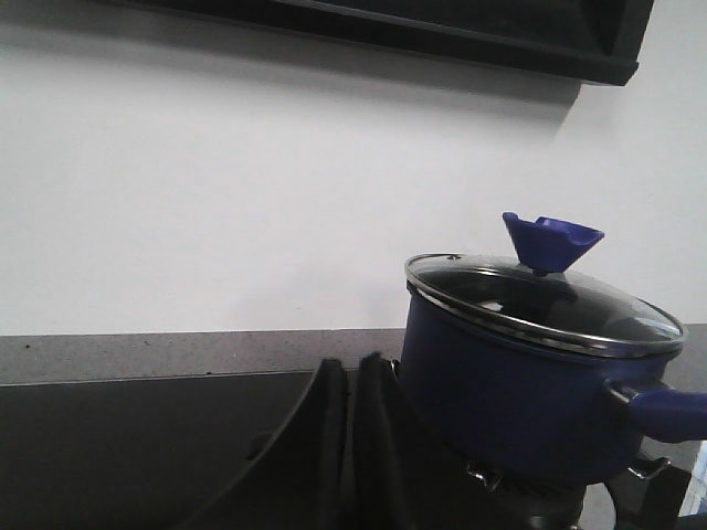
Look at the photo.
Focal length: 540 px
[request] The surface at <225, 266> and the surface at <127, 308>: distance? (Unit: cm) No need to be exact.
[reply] 10 centimetres or so.
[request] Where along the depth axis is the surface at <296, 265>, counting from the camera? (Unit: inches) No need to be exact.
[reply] Depth: 23 inches.
